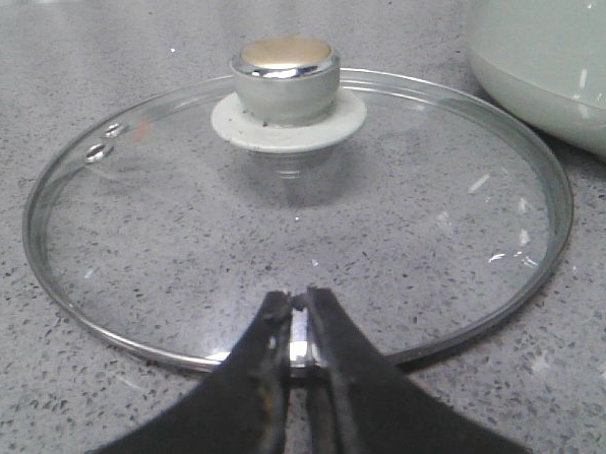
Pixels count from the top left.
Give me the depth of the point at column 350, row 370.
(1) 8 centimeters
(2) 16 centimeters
1
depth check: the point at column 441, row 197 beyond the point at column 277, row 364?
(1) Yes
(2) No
1
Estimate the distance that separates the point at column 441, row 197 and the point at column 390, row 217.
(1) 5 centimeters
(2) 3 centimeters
2
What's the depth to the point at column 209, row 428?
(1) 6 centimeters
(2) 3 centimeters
1
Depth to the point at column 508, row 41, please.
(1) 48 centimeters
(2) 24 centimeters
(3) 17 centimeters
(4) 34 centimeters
2
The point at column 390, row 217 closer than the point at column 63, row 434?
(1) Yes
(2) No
2
